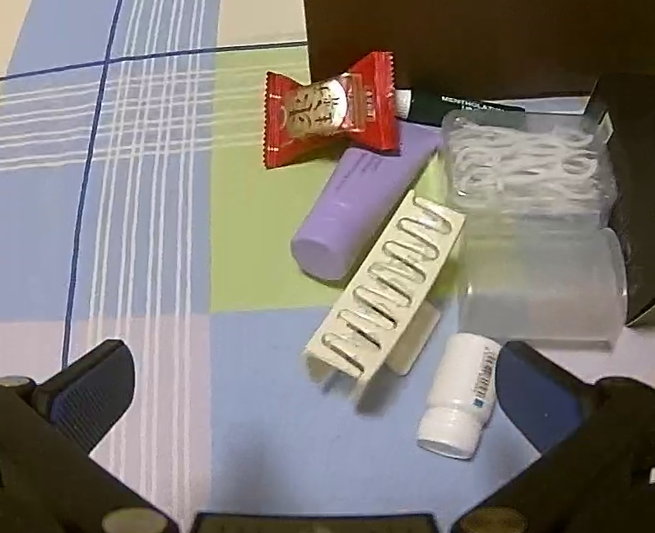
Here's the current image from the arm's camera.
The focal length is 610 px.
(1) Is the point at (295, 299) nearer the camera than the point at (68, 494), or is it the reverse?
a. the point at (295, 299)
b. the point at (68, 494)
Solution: b.
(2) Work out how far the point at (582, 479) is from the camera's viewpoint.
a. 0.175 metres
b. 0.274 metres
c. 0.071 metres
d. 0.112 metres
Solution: c.
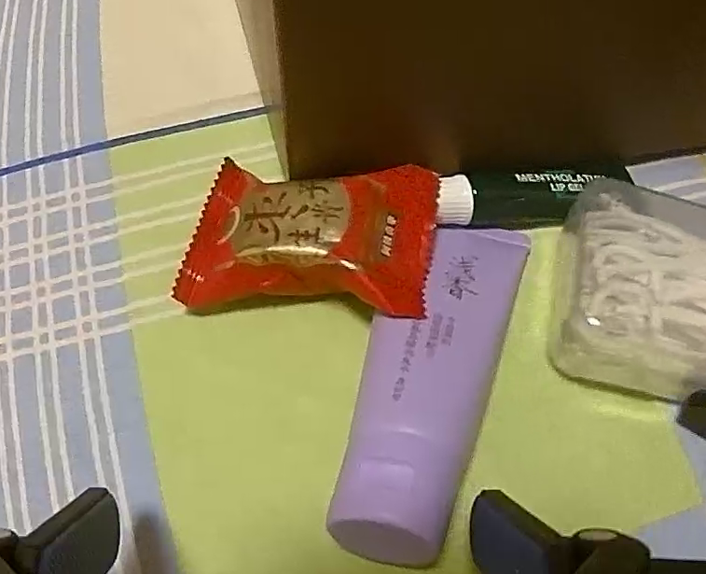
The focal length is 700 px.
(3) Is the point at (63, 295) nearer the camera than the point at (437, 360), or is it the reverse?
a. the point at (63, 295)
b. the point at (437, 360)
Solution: b.
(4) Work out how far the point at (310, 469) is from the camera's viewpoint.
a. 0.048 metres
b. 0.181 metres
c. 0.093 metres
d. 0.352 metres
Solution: b.
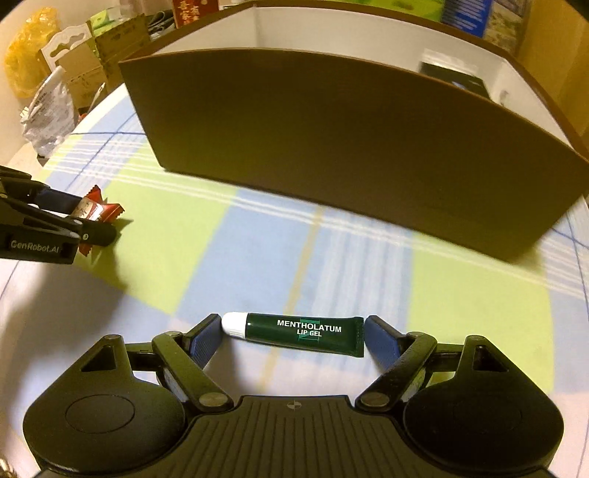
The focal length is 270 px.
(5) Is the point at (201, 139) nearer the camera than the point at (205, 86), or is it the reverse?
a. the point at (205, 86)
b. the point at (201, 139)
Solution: a.
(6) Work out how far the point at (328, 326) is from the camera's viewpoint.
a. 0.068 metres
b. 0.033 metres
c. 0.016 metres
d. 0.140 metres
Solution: d.
